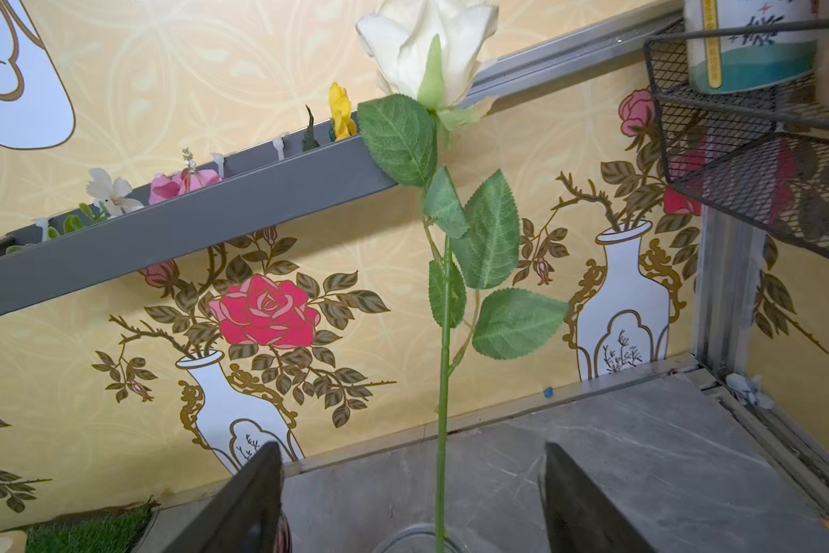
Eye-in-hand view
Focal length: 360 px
Would pushing the small yellow tulip at column 337, row 89 toward the gripper mean moving it leftward in the camera's view?
Answer:
no
If the robot must leave behind whichever item appears nearer the bottom of the photo, which of the thin green stem at column 448, row 254 or the small yellow tulip at column 337, row 89 does it take?
Answer:
the small yellow tulip
